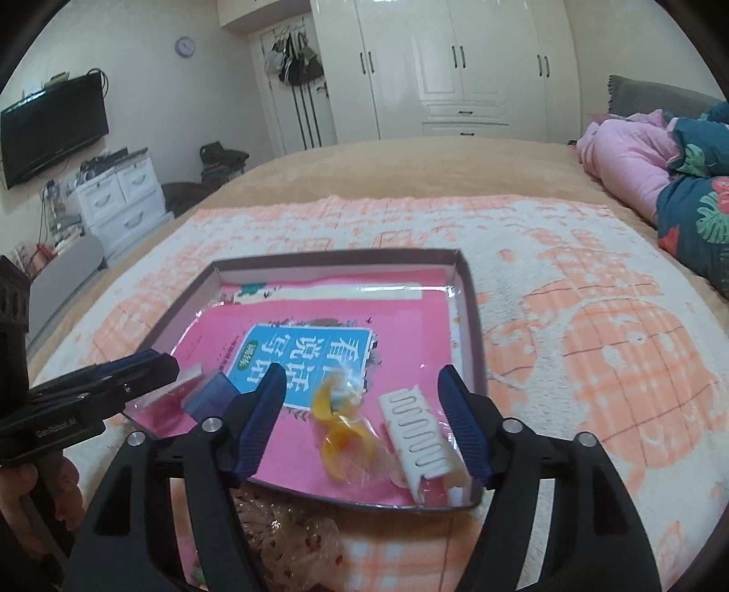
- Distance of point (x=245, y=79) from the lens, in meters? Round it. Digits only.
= 2.19
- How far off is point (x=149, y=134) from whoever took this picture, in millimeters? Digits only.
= 1318
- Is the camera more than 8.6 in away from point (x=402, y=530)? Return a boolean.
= false
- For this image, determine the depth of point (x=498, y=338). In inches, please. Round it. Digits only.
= 8
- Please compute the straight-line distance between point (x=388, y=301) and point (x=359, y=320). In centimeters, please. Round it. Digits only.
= 4
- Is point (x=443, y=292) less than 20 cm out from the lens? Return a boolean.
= false
